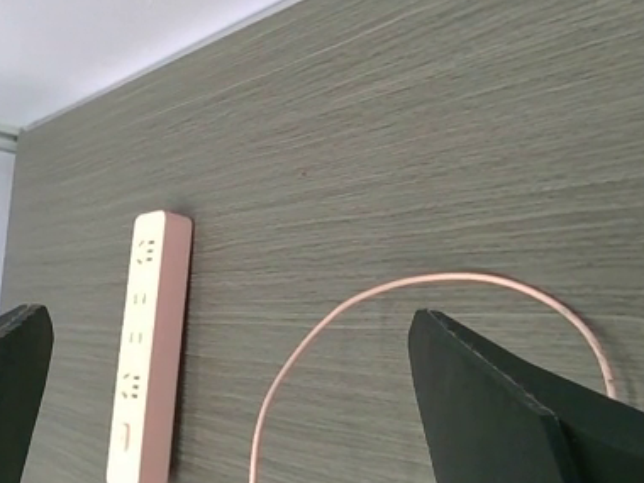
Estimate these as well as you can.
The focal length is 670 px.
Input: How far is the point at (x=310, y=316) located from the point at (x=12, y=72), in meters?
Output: Roughly 0.426 m.
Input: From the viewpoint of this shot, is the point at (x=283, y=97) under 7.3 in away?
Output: No.
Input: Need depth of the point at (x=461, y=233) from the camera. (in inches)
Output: Roughly 13.1 in.
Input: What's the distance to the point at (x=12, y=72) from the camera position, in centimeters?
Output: Roughly 61.8 cm.
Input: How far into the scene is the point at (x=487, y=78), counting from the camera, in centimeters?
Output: Roughly 33.4 cm.
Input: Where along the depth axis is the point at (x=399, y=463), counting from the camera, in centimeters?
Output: Roughly 33.7 cm.
